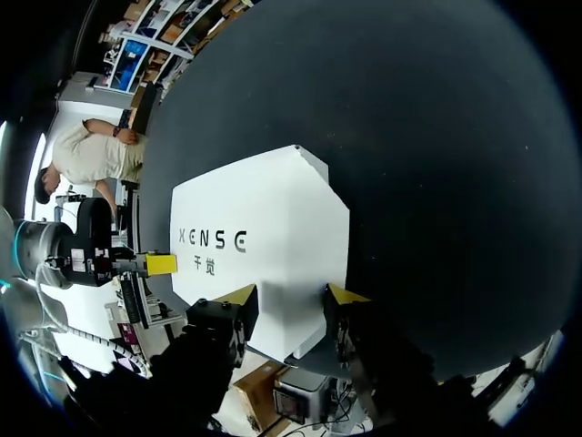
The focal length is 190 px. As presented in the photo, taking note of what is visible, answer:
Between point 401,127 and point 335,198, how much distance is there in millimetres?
73

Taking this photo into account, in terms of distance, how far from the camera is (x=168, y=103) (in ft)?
1.46

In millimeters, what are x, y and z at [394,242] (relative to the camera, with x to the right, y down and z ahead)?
(66, 15, 113)

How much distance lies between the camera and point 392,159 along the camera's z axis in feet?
0.37

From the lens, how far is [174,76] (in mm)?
1860

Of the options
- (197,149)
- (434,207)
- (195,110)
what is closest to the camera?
(434,207)

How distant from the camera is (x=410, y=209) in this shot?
0.11 metres

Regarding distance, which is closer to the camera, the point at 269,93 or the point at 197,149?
the point at 269,93

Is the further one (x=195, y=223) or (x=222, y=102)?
(x=222, y=102)

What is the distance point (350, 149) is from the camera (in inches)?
5.17

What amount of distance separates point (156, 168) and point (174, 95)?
253mm

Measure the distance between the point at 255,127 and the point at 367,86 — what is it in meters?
0.12

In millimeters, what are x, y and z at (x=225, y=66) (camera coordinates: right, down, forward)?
(-124, -279, 250)

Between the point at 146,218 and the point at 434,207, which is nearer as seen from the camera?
the point at 434,207

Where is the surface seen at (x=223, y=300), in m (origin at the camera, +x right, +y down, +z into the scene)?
(-0.036, 0.042, 0.089)

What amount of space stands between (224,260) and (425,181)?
15.6 cm

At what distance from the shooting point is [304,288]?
10.9cm

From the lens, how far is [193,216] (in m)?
0.18

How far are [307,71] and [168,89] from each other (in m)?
3.16

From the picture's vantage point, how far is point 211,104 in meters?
0.26

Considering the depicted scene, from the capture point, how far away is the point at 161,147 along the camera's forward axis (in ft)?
1.32

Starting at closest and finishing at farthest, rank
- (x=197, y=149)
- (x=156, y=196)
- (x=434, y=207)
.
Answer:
1. (x=434, y=207)
2. (x=197, y=149)
3. (x=156, y=196)
